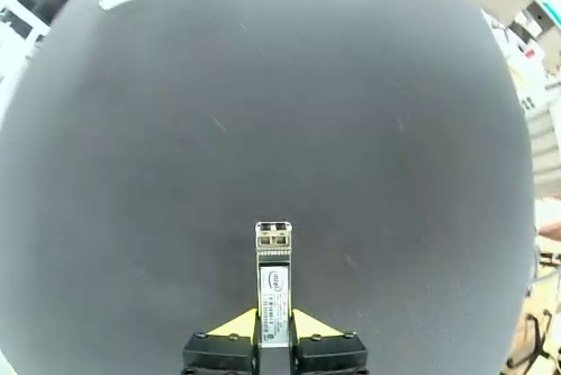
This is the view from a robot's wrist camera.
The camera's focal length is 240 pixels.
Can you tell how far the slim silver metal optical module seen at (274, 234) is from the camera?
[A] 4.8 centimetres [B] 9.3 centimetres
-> [B] 9.3 centimetres
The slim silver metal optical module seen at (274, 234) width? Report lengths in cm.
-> 1.3 centimetres
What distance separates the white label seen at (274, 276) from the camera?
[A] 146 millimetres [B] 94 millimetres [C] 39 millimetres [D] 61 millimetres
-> [B] 94 millimetres
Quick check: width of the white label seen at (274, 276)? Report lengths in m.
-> 0.012 metres
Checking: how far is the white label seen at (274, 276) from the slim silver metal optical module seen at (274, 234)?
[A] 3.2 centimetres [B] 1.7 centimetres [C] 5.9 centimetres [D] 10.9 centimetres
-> [B] 1.7 centimetres
